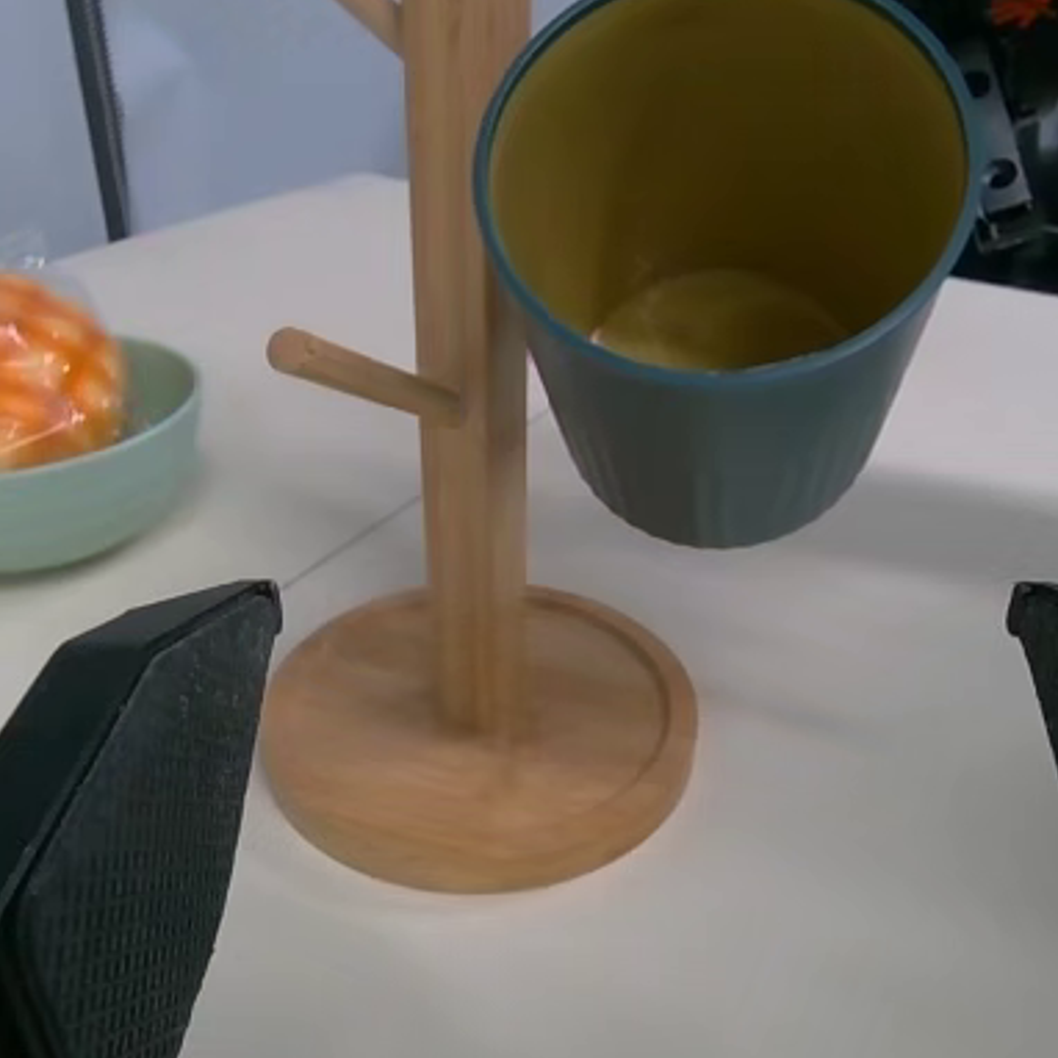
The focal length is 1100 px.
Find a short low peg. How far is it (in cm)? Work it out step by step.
Position in the image: (344, 369)
Opposite edges: (267, 343), (461, 410)
Apparent size = √((461 - 267)² + (410 - 343)²) = 205 px
Real size ≈ 4.6 cm
Distance = focal length × real size / apparent size = 1100 × 4.6 / 205 = 24.7 cm
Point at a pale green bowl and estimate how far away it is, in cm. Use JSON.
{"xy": [9, 472], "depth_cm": 36.3}
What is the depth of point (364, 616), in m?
0.343
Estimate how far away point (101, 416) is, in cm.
40.5
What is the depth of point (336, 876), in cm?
28.7
